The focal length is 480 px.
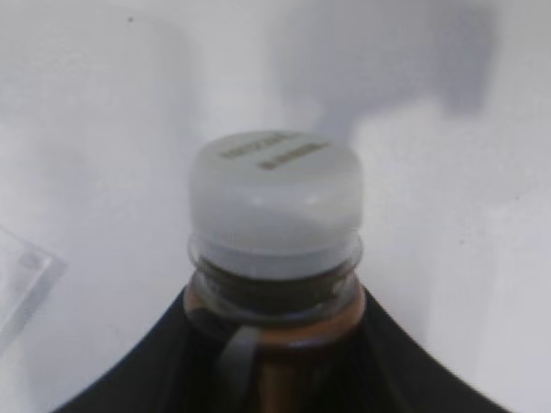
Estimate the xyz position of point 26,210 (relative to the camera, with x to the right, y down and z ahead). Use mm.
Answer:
(-71, 1, 137)

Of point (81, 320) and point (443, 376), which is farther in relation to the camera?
point (81, 320)

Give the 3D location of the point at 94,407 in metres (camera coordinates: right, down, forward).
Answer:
(-0.026, 0.029, 0.070)

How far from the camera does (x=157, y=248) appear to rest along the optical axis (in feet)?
0.471

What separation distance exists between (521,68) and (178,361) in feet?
0.342

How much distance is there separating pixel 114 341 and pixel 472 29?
0.142m

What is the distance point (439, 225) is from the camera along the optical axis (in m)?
0.140

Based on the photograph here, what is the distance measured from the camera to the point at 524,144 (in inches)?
5.03

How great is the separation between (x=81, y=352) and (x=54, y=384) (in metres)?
0.019

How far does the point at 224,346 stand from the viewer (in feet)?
0.280

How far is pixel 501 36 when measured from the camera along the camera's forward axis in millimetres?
114

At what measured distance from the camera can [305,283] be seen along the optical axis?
0.271ft

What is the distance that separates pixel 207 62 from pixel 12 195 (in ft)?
0.223

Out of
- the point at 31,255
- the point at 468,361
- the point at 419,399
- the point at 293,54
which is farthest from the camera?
the point at 468,361

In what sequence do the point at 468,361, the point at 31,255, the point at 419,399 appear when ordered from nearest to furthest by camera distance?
the point at 419,399
the point at 31,255
the point at 468,361

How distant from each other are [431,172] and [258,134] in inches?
1.93

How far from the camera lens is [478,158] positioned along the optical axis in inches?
5.10

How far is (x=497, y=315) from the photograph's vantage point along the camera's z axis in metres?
0.157

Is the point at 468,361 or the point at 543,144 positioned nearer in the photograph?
the point at 543,144

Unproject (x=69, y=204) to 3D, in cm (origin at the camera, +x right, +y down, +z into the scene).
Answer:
(-5.8, -0.1, 13.6)

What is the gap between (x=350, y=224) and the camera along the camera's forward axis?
13.3 cm

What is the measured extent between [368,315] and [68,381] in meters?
0.124

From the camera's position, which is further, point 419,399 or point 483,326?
point 483,326
